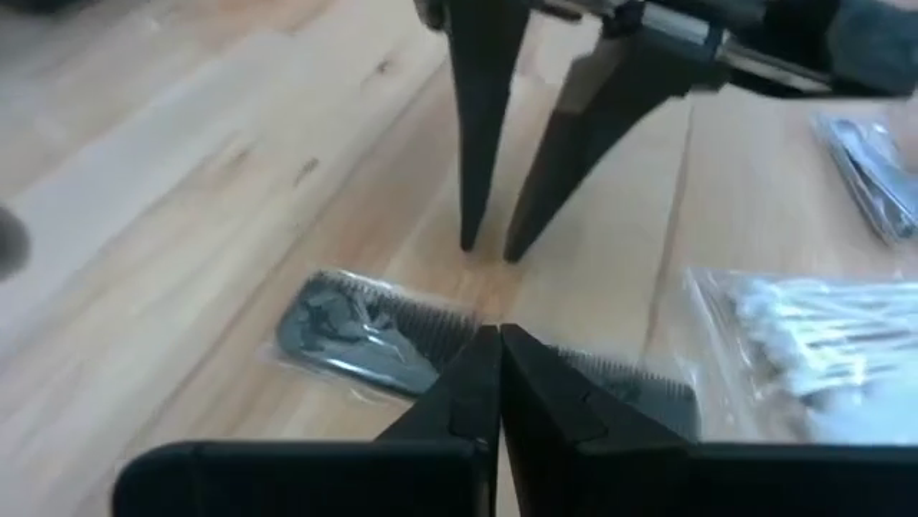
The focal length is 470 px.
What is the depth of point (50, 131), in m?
0.18
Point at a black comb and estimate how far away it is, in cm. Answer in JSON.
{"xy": [359, 329], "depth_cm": 14.7}
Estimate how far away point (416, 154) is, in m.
0.20
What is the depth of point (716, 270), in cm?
17.3
